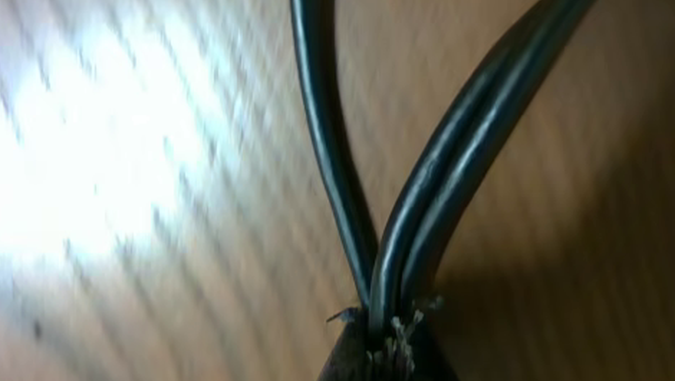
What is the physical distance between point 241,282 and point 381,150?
3.9 centimetres

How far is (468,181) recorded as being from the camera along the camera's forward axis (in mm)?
82

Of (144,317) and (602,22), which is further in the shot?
(144,317)

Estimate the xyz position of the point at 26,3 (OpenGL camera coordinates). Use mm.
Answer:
(-54, 33, -85)

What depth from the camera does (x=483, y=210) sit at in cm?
8.7

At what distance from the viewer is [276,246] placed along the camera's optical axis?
0.093m

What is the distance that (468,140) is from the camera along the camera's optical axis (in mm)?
80

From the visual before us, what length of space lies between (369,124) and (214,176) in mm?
31

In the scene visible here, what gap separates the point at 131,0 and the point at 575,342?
10.7 cm

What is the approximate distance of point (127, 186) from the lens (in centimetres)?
9.2

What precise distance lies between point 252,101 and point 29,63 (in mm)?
40

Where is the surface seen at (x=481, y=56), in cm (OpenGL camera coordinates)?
(2.5, 2.3, -8.0)

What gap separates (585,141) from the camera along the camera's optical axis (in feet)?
0.268

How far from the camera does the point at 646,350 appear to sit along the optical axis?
92mm

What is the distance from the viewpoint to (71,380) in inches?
4.17

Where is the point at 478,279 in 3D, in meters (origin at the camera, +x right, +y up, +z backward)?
(0.028, -0.018, -0.091)

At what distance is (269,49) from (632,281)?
0.083m

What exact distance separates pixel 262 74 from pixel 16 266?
65 millimetres

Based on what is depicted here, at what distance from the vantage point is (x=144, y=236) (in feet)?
0.312
